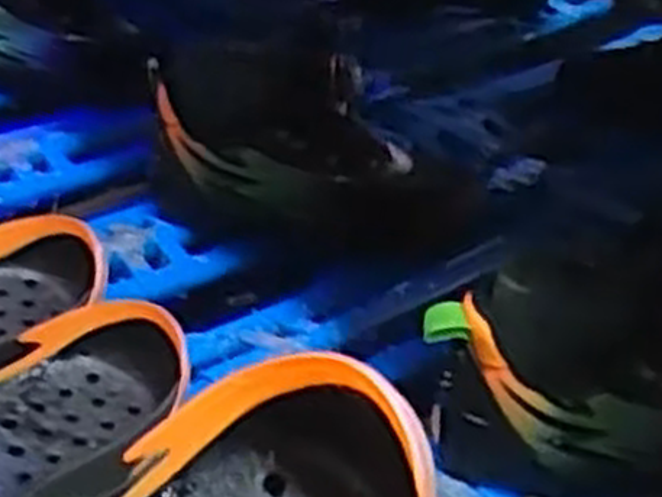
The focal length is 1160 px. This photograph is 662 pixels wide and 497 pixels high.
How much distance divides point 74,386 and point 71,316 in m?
0.035

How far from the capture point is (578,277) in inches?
22.27

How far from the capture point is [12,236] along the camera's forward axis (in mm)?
605

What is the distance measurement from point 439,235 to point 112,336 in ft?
0.975

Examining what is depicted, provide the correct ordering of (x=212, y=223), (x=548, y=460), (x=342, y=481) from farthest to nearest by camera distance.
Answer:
(x=212, y=223)
(x=548, y=460)
(x=342, y=481)

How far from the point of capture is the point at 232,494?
32.7 cm

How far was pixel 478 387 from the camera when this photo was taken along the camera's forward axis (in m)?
0.585

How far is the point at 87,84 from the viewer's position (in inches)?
35.65

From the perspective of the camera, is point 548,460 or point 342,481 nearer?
point 342,481

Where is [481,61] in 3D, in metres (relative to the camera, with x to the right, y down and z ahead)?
(0.146, -0.185, 1.174)

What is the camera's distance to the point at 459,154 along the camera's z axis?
3.081ft

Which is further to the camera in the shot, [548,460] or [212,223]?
[212,223]

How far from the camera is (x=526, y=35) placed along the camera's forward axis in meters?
1.188

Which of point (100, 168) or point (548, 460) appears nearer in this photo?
point (548, 460)

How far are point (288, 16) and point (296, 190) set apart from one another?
0.476 metres

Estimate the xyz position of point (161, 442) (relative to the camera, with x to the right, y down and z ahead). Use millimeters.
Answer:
(-47, 54, 318)

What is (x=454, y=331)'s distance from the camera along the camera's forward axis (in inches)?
22.51

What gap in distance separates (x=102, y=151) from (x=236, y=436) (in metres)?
0.561

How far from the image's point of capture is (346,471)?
328mm

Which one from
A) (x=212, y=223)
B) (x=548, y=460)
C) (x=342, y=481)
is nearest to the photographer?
(x=342, y=481)

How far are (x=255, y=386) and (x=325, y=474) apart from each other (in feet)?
0.109

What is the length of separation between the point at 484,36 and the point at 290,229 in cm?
48.9

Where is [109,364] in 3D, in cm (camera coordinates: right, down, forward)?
(-10.8, 5.7, 55.8)
